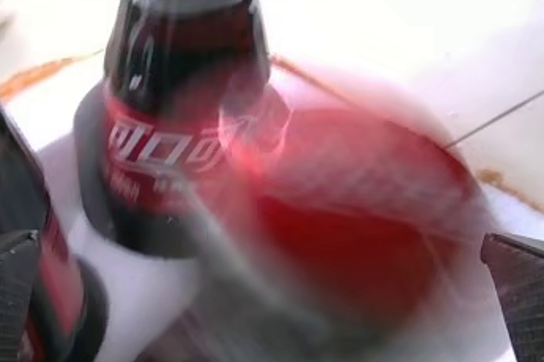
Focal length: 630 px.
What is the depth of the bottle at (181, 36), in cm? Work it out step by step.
Actual span ~ 4.6 cm
Edges: (116, 23), (267, 53)
Apparent span = sqrt((267 - 116)**2 + (53 - 23)**2) = 154 px
Depth = focal length * actual span / apparent span = 630 * 4.6 / 154 = 18.8 cm
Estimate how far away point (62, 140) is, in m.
0.208
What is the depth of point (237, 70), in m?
0.180
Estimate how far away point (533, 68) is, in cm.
46.7
